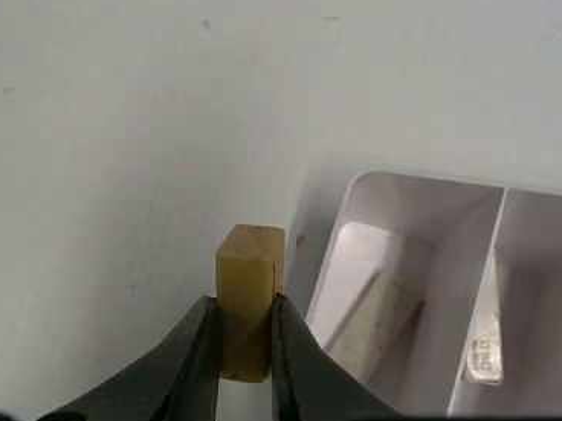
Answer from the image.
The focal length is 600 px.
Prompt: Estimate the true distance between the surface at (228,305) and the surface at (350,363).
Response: 0.129 metres

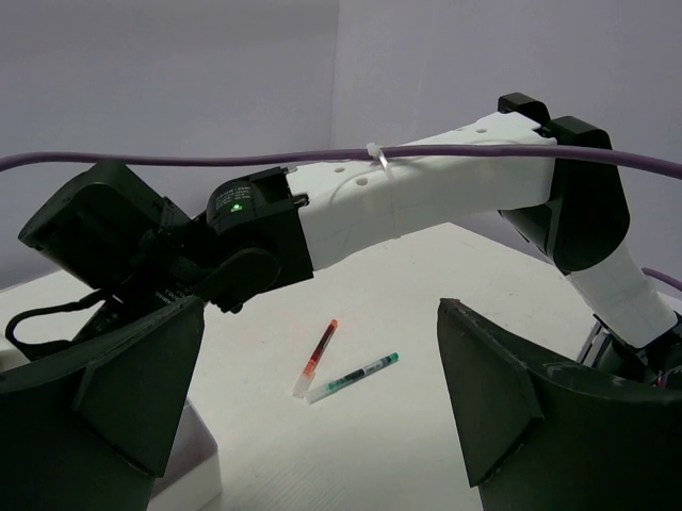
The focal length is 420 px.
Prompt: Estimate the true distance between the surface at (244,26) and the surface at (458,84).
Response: 0.433 metres

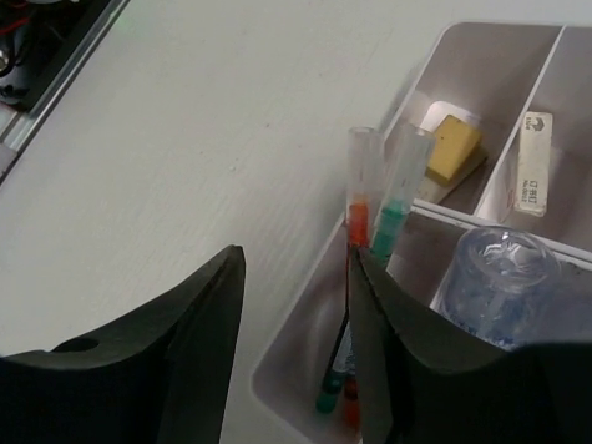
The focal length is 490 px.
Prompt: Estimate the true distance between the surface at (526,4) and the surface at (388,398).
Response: 0.307 metres

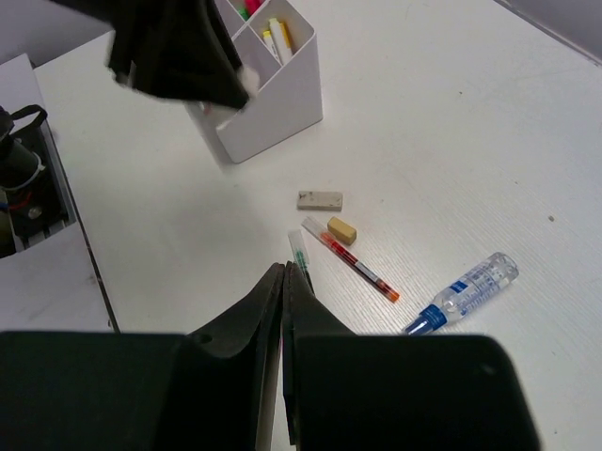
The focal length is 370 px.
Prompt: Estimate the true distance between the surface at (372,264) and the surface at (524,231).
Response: 0.173 metres

